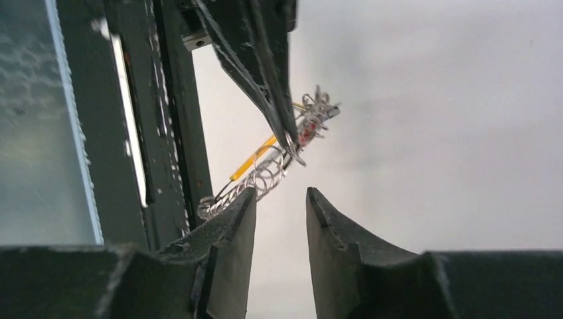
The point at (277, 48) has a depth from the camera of 15 cm.
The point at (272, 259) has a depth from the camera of 44 cm.
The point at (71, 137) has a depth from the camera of 38 cm.
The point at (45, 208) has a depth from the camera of 38 cm.
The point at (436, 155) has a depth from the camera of 45 cm.
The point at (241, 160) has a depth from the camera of 41 cm.
